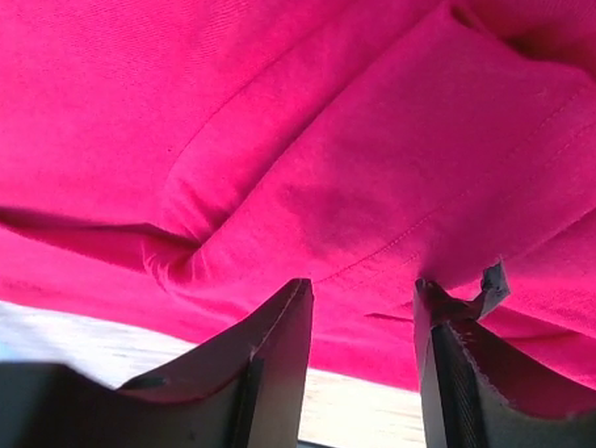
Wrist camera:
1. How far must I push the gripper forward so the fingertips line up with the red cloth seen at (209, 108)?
0.040 meters
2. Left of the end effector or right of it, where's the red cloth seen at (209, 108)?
left
